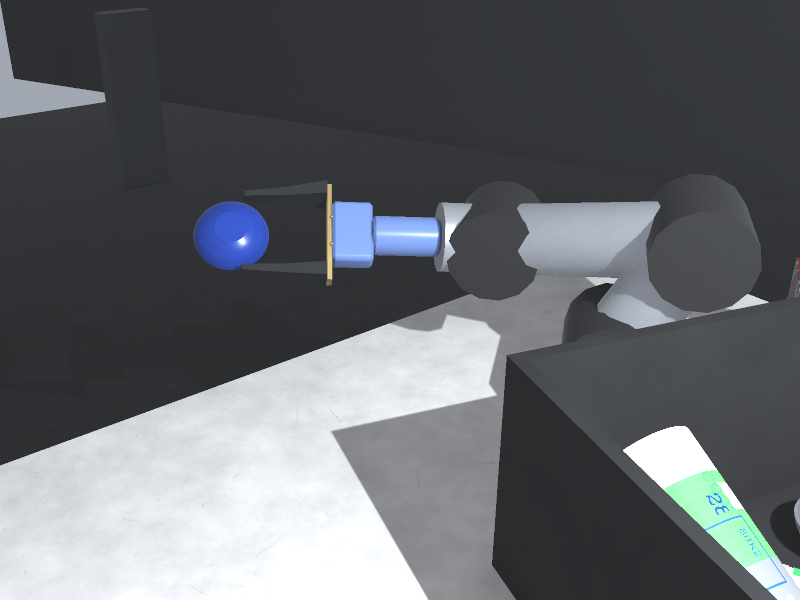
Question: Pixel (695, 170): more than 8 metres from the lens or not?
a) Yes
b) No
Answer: b

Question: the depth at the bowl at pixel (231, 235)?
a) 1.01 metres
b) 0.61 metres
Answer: a

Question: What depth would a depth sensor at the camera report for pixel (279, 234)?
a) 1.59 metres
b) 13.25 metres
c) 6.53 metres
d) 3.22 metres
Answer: d

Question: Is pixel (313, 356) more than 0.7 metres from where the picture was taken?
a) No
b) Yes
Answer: b

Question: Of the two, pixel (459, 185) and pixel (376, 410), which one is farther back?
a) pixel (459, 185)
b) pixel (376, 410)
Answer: a

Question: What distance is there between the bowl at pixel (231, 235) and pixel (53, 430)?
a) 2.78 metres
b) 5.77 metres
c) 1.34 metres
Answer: c

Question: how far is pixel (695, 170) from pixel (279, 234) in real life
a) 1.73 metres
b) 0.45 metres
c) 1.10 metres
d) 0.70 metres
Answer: a

